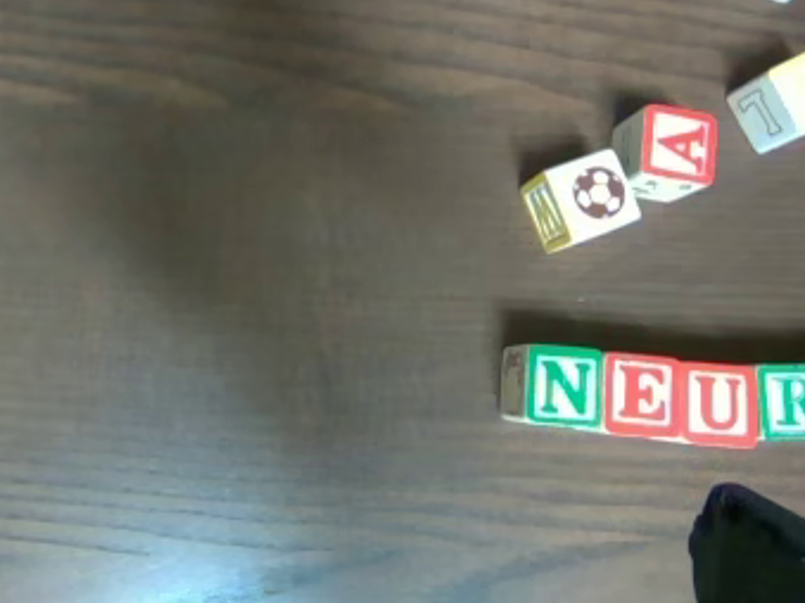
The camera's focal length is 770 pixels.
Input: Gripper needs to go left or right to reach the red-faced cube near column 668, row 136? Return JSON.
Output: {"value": "right"}
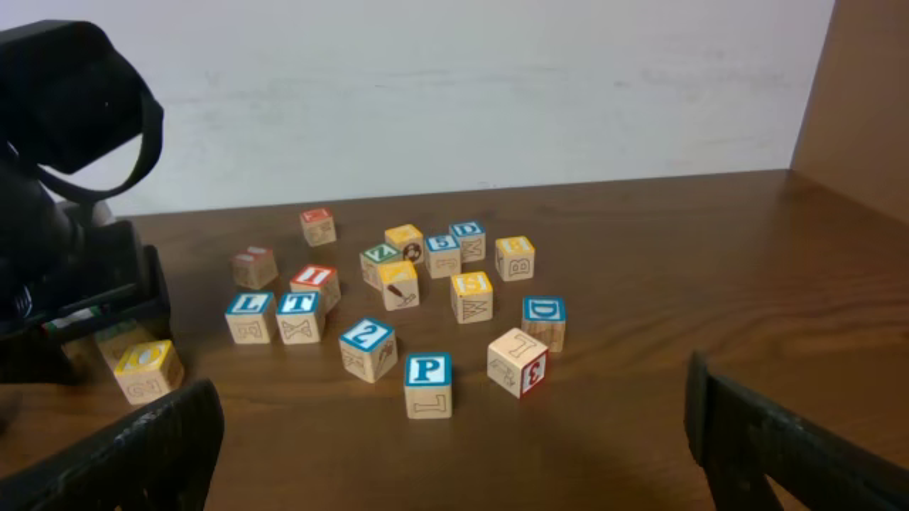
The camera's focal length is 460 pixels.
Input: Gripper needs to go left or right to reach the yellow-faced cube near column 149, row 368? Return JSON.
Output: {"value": "left"}
